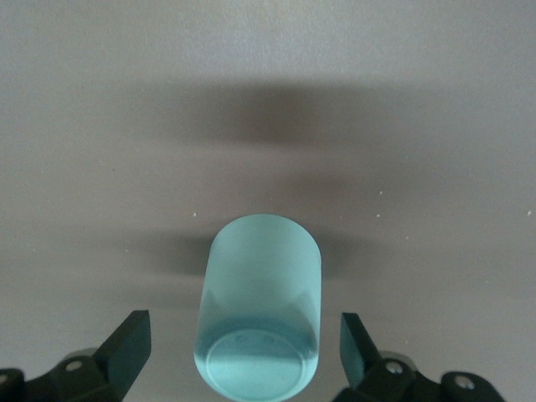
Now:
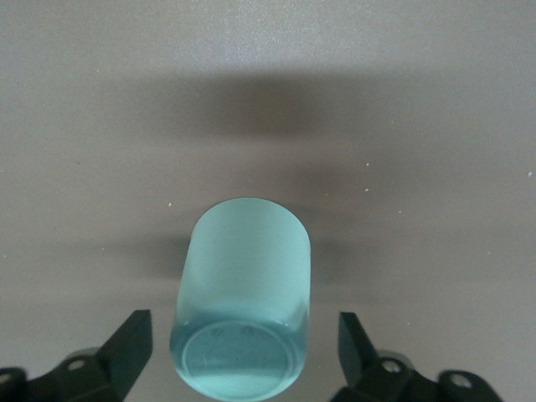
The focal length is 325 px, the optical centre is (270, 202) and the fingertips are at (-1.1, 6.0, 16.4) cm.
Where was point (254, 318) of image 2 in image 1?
[272, 328]
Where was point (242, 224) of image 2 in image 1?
[262, 239]
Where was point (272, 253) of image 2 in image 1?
[289, 269]
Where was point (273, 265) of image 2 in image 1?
[289, 281]
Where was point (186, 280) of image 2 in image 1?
[208, 290]
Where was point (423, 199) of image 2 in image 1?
[427, 217]
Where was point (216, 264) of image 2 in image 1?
[237, 277]
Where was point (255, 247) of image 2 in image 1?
[274, 263]
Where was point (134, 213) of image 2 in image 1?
[159, 219]
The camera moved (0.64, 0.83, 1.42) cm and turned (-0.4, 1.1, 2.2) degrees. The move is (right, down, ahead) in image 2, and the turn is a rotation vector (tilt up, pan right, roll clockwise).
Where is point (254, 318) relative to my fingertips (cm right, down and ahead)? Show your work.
Match in image 1: (272, 328)
Lens distortion: small
With the camera's turn undone = (272, 328) rotated by (0.4, -1.1, -2.2) degrees = (271, 325)
Parallax in x = 271 - 254 = 17 px
Pixels from centre = 271 - 270 = 1 px
Depth = (focal length · move right - pixels from centre · move ahead) / parallax = (325 · 0.64 - 1 · 1.42) / 17 = (208 - 1.42) / 17 = 206.58 / 17 = 12.2 cm
Right of the camera = (x - centre x) · depth / focal length = (254 - 270) · 12.2 / 325 = -0.6 cm
Down from the camera = (y - centre y) · depth / focal length = (318 - 202) · 12.2 / 325 = 4.4 cm
Offset = (right, down, depth) - fingertips = (-0.6, 4.4, 12.2) - (-1.1, 6.0, 16.4) = (0.5, -1.6, -4.2) cm
Between the fingers? no
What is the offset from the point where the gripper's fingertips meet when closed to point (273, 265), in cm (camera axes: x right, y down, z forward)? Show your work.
Match in image 1: (289, 281)
Lens distortion: small
With the camera's turn undone = (289, 281) rotated by (0.4, -1.1, -2.2) degrees = (286, 278)
Parallax in x = 286 - 273 = 13 px
Pixels from centre = 286 - 270 = 16 px
Depth = (focal length · move right - pixels from centre · move ahead) / parallax = (325 · 0.64 - 16 · 1.42) / 13 = (208 - 22.72) / 13 = 185.28 / 13 = 14.3 cm
Right of the camera = (x - centre x) · depth / focal length = (273 - 270) · 14.3 / 325 = 0.1 cm
Down from the camera = (y - centre y) · depth / focal length = (265 - 202) · 14.3 / 325 = 2.8 cm
Offset = (right, down, depth) - fingertips = (0.1, 2.8, 14.3) - (-1.1, 6.0, 16.4) = (1.2, -3.2, -2.1) cm
Between the fingers? no
